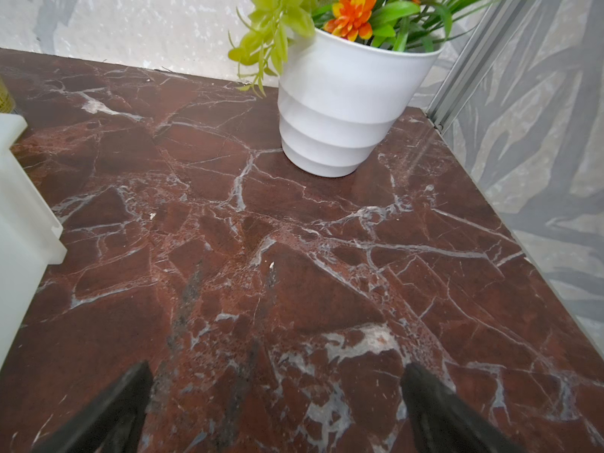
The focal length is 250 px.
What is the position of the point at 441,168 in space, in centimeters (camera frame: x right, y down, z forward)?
(16.5, -6.5, 33.0)

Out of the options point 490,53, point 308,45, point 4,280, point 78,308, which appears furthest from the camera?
point 490,53

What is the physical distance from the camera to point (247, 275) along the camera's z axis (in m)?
0.18

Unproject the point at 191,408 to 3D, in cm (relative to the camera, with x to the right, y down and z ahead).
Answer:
(-5.9, 9.0, 12.9)

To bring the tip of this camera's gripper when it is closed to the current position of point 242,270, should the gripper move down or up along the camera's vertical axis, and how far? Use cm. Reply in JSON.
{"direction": "up", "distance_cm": 2.1}

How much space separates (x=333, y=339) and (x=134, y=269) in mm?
141

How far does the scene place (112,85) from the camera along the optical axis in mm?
283

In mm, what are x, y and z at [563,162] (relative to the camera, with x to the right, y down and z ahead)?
(285, -66, 319)

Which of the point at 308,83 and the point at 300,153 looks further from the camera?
the point at 300,153

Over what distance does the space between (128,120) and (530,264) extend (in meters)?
0.42

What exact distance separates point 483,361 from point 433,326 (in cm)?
3.5

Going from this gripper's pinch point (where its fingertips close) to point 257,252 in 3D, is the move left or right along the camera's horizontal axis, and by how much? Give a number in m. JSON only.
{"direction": "left", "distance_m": 0.024}

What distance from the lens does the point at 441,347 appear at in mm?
188

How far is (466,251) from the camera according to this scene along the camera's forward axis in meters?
0.25

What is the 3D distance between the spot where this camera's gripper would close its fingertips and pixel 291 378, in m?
0.07

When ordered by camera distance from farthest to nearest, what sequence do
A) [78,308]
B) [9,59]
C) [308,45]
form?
[9,59]
[308,45]
[78,308]

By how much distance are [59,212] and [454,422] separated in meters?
0.25

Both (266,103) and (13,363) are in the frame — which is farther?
(266,103)

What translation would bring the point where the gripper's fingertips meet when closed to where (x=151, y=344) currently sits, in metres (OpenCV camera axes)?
(-0.076, 0.014, 0.047)

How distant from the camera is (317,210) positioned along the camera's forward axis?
0.785ft

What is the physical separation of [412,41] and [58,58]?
0.41 metres

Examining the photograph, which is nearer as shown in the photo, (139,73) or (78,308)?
(78,308)

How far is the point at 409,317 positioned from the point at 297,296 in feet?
0.27

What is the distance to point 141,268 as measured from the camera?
16.5 cm

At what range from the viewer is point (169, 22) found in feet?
1.07

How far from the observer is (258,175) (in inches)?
9.77

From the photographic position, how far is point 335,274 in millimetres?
202
